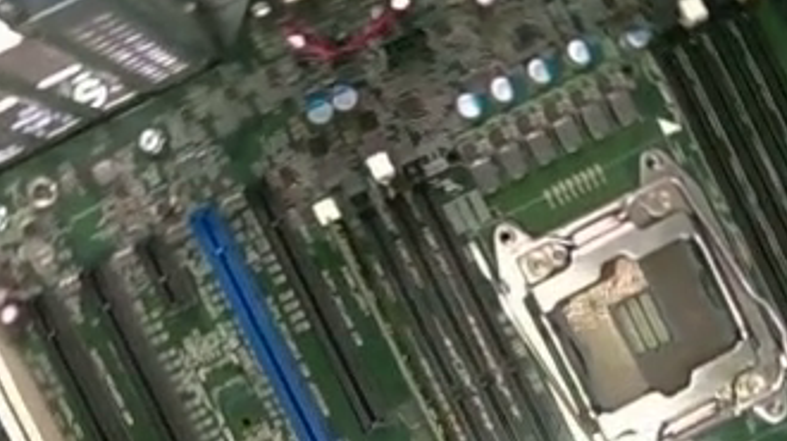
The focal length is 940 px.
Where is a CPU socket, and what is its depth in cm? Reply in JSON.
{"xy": [657, 342], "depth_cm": 32.1}
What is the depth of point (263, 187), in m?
0.311
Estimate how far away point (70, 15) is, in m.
0.214
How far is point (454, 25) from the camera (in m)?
0.320
